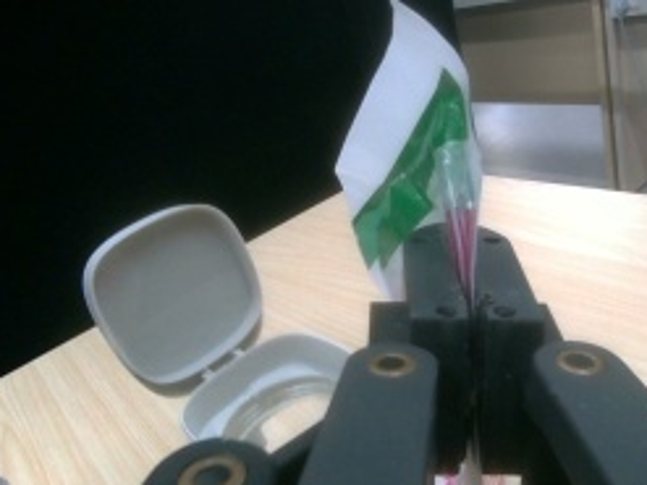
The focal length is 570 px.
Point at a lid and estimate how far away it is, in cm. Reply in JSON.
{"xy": [168, 276], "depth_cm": 26.2}
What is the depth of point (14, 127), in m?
0.836
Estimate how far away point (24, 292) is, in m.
0.873
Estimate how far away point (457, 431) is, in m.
0.081
